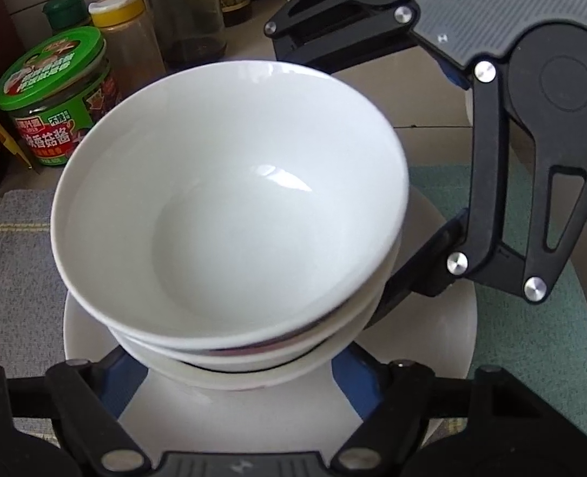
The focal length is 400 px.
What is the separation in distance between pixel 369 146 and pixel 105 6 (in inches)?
10.93

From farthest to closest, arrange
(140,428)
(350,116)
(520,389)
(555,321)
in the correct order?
(555,321), (140,428), (350,116), (520,389)

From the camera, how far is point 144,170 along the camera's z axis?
14.0cm

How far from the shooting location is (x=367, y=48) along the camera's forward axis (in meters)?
0.15

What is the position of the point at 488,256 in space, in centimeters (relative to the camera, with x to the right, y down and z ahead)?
(6.4, 0.6, 12.1)

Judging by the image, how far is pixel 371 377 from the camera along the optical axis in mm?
110

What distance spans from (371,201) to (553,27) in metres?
0.09

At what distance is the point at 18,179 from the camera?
284 mm

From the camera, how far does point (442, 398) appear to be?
94 mm

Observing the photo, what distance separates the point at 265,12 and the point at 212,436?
1.505ft

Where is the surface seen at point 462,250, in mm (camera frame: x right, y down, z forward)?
(57, 4, 127)

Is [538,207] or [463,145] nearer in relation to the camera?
[538,207]

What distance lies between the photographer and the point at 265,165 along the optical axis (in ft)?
0.52

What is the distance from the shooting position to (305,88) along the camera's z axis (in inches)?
5.44

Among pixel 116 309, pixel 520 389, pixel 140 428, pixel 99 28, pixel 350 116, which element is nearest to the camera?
pixel 520 389

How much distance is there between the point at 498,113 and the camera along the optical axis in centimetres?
11.6

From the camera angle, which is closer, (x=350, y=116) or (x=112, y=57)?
(x=350, y=116)

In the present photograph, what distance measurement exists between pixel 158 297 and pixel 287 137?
0.08 meters

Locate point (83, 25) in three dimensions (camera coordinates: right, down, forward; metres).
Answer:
(-0.182, -0.195, 0.291)

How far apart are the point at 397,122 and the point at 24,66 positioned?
0.31m

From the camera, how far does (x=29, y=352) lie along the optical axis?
0.19 m

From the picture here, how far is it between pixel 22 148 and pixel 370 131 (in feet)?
0.96

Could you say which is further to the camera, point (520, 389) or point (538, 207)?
point (538, 207)
